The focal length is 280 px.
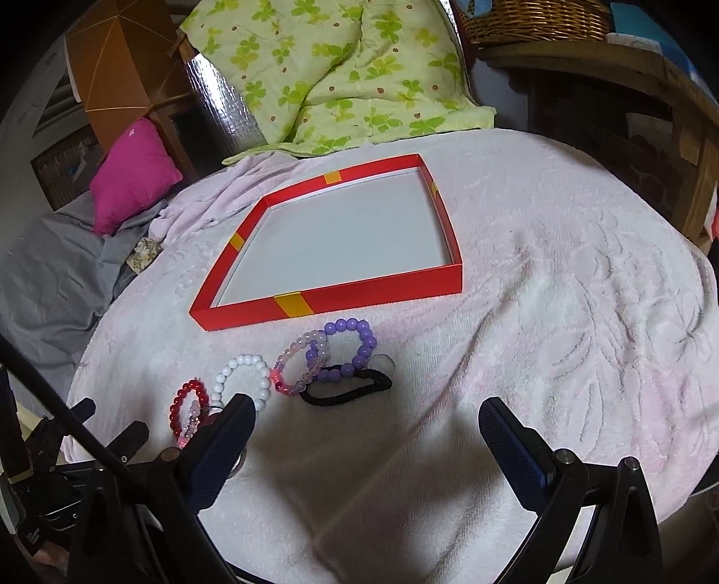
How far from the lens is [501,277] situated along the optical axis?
0.697 ft

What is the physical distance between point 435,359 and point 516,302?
0.249 ft

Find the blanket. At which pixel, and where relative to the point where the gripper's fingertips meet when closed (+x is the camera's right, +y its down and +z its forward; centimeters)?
(584, 314), offset (17.1, -3.8, 3.6)

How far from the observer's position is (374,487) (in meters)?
0.14

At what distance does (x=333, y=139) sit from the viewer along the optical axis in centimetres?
65.6

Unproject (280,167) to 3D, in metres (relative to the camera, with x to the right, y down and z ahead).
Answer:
(-0.205, -0.366, 0.582)

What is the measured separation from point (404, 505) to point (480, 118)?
2.520 ft

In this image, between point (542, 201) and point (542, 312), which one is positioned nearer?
point (542, 312)

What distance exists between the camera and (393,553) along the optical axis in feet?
0.38

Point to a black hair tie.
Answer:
[350,392]

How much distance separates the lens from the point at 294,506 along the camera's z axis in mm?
143

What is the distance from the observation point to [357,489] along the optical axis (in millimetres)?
142

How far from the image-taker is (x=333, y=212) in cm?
34.7

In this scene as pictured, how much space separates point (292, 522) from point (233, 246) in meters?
0.33

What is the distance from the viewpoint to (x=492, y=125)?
0.52 meters

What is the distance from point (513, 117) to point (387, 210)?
93.7 centimetres

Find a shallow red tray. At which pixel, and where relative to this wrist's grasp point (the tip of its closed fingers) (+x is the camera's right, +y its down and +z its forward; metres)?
[359, 294], offset (-0.005, -0.054, 0.086)

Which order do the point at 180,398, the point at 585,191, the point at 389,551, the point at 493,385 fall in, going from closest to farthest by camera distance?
the point at 389,551 → the point at 493,385 → the point at 180,398 → the point at 585,191

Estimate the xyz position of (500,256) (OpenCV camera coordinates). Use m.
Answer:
(0.126, -0.056, 0.230)

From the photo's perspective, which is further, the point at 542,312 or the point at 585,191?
the point at 585,191
